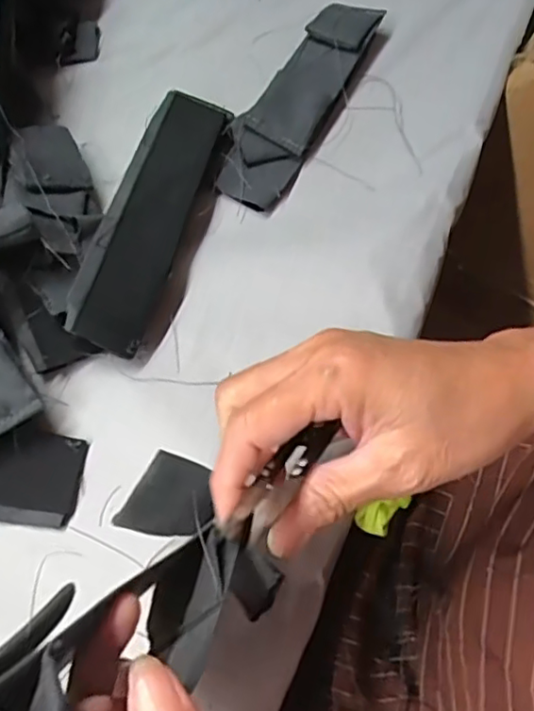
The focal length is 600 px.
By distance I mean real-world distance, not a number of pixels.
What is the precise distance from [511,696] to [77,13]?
497 mm

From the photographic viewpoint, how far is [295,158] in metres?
0.39

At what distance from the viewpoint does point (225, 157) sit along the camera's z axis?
38.0cm

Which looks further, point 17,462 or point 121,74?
point 121,74

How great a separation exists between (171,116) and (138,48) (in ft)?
0.26

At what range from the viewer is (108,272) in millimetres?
328

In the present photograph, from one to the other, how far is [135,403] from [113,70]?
251 mm

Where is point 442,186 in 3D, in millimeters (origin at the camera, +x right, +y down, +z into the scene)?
(115, -111, 391)

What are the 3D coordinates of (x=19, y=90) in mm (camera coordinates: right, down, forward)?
(-156, -166, 358)

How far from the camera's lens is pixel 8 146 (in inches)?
13.30

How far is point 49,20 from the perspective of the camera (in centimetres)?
39.8

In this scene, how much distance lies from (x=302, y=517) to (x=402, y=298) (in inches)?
7.02

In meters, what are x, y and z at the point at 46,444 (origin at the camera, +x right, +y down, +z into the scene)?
(-0.114, 0.046, 0.311)

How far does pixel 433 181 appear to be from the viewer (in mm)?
393

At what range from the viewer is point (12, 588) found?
0.953ft

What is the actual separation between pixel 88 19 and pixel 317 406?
1.241ft

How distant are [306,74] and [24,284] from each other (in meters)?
0.24

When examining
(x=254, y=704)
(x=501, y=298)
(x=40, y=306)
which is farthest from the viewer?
(x=501, y=298)

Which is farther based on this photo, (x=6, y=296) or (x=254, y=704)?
(x=6, y=296)

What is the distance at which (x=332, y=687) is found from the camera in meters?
0.32

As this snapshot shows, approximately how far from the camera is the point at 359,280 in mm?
365

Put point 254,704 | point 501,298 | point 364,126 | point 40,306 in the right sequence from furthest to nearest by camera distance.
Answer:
point 501,298 > point 364,126 > point 40,306 > point 254,704

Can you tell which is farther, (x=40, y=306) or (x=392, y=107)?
(x=392, y=107)
